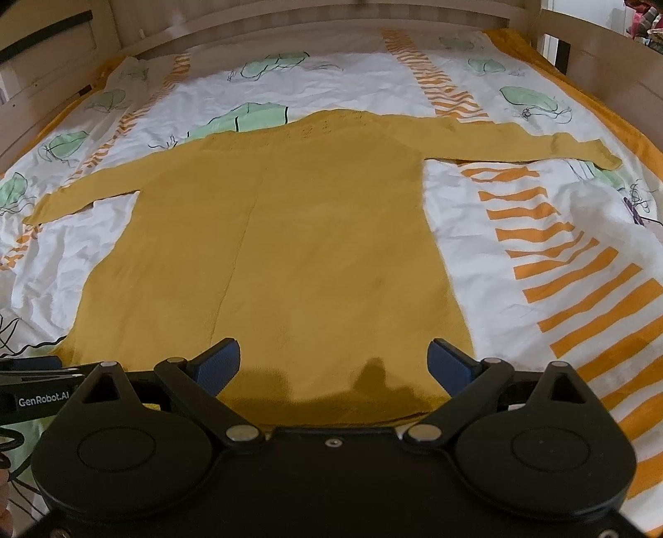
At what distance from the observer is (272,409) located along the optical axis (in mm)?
180

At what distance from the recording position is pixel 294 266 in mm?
256

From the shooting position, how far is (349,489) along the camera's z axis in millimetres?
42

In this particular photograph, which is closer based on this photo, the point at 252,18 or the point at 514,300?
the point at 514,300

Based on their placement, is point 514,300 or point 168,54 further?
point 168,54

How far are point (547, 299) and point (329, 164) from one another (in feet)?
0.908

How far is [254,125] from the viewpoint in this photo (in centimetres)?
48.5

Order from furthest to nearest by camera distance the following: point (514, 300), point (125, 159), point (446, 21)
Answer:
point (446, 21)
point (125, 159)
point (514, 300)

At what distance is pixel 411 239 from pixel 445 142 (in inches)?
8.06

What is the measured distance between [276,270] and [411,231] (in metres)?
0.123

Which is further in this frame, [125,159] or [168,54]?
[168,54]

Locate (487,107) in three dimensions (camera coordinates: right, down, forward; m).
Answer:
(0.272, -0.291, 0.453)

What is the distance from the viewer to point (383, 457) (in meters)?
0.050

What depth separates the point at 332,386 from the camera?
0.615ft

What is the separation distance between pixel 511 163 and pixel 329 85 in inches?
16.49

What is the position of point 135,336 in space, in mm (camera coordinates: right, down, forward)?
(-176, 59, 227)

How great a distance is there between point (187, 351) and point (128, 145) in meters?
0.602

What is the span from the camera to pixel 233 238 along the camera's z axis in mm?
291

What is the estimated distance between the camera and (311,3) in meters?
0.850

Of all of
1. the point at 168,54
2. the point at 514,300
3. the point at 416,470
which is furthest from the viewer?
the point at 168,54

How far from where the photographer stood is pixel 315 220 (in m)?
0.292

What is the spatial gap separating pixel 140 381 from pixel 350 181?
0.295 metres

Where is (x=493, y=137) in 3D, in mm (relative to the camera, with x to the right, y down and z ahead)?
(231, -193, 381)
